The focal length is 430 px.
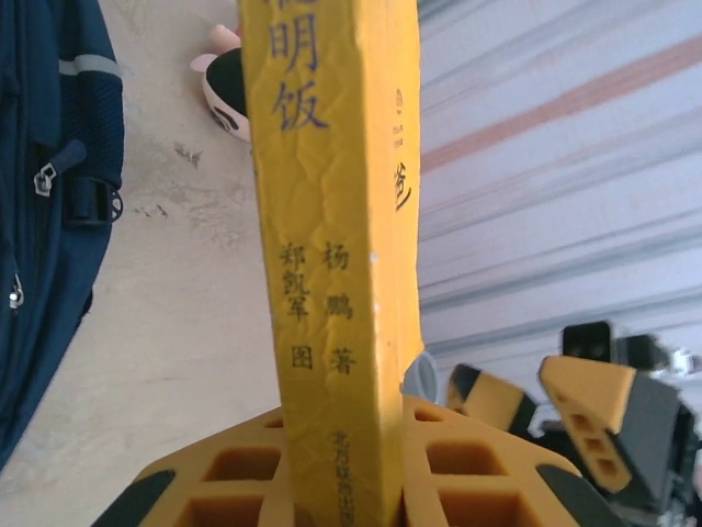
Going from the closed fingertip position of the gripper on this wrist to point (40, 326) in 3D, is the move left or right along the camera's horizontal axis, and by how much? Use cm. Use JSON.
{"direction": "left", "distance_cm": 17.1}

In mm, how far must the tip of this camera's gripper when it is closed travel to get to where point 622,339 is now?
161

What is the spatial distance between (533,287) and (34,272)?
0.627 m

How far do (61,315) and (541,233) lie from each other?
0.609 metres

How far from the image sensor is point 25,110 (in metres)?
0.244

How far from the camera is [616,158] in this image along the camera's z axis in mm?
586

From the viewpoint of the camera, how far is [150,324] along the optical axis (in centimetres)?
32.9

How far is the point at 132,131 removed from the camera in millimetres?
365

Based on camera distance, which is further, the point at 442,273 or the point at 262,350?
the point at 442,273

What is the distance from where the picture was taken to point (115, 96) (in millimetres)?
294

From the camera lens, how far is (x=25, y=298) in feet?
0.735

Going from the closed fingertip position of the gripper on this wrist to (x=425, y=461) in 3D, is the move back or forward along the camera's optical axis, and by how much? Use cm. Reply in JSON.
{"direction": "back", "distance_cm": 2.8}

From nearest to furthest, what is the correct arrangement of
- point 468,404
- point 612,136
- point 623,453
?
1. point 623,453
2. point 468,404
3. point 612,136

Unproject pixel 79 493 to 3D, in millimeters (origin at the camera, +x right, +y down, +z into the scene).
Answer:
(-161, 138, 256)

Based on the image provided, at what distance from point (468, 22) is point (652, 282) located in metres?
0.460

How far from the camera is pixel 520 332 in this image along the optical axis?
26.80 inches

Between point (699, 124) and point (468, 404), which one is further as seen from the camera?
point (699, 124)

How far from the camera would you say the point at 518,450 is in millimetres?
67

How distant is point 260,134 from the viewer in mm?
51

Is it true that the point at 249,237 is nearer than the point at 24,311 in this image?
No

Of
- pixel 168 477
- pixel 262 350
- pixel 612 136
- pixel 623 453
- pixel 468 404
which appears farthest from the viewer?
pixel 612 136

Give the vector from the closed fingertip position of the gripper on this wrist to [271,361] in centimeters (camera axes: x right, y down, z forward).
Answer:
(-7.8, 6.4, 33.8)

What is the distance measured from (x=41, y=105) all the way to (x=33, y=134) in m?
0.020

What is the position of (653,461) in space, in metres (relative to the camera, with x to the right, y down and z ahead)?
(0.124, 0.080, 0.173)

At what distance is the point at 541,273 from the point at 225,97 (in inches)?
20.01

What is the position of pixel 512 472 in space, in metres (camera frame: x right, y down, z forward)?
(0.024, 0.030, 0.061)

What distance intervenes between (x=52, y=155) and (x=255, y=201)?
24.0 cm
